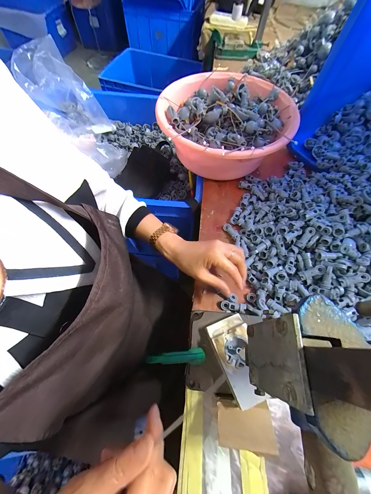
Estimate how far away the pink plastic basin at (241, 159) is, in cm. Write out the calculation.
Endpoints: (155, 117), (300, 117)
Actual span ~ 36.7 cm
Span in pixels = 300 - 155 = 145 px
Focal length ~ 190 px
Distance from the camera = focal length * actual span / span in pixels = 190 * 36.7 / 145 = 48.1 cm
